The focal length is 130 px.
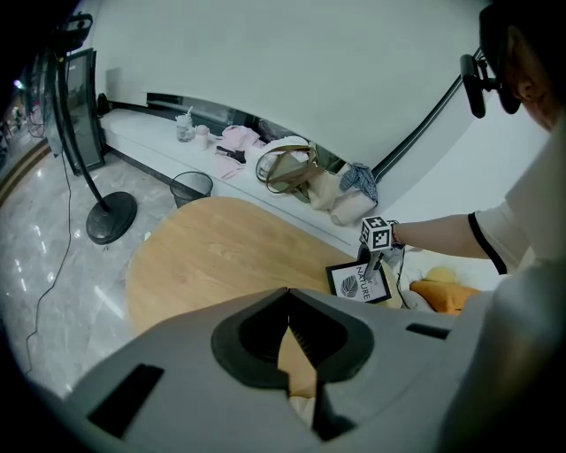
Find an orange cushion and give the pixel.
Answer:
[442,295]

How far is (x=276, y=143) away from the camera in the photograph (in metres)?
0.619

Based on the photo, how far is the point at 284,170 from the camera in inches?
23.32

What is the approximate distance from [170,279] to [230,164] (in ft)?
1.914

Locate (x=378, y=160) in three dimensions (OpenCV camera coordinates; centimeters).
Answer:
(58.3, -40.0, 68.2)

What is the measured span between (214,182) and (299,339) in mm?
811

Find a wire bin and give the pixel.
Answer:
[190,188]

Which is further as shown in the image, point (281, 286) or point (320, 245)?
point (320, 245)

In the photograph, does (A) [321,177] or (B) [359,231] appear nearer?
(A) [321,177]

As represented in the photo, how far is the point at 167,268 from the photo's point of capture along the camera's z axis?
0.805 feet

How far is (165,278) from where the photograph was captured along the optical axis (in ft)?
0.762

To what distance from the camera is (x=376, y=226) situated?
1.073 ft

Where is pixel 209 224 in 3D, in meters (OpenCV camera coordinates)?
(-0.221, -0.002, 0.358)

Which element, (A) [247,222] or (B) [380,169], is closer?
(A) [247,222]

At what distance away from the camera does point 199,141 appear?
0.572 m

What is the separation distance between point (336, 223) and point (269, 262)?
1.656 ft

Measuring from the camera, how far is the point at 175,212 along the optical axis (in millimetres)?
328

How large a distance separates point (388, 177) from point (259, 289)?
0.862 metres

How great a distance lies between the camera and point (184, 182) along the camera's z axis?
2.314 ft
